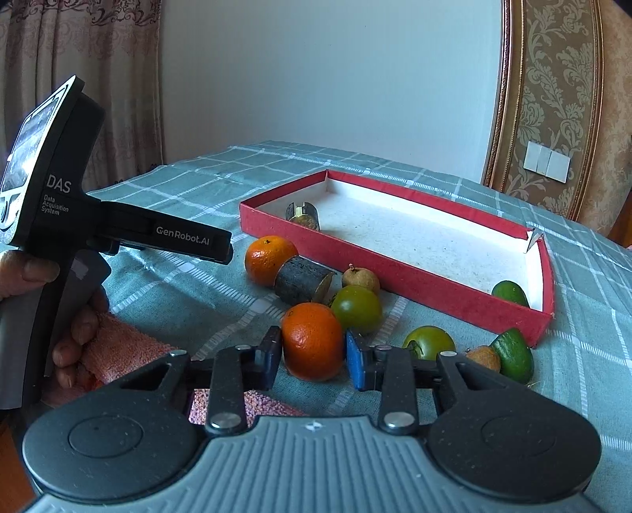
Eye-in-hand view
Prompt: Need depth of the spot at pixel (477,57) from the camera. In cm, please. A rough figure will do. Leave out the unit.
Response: 62

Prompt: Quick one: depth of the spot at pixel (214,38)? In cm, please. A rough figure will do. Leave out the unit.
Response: 82

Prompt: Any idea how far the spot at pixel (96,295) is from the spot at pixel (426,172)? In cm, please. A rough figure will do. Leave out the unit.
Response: 65

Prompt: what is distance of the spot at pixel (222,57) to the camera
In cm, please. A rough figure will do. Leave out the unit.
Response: 86

